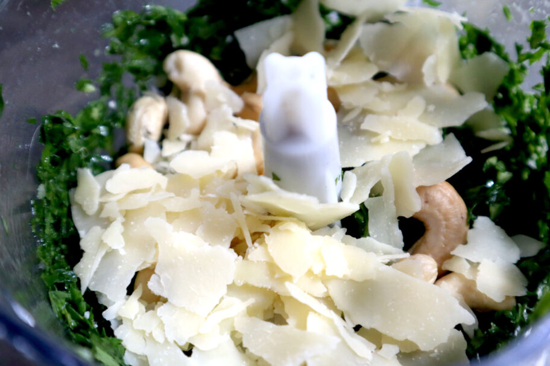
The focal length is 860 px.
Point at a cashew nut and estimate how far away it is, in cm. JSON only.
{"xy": [440, 222], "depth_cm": 21.0}
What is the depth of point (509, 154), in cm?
22.9
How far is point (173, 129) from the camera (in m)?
0.236
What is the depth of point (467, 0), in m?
0.240
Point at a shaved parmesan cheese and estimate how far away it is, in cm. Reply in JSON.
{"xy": [400, 307], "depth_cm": 19.1}
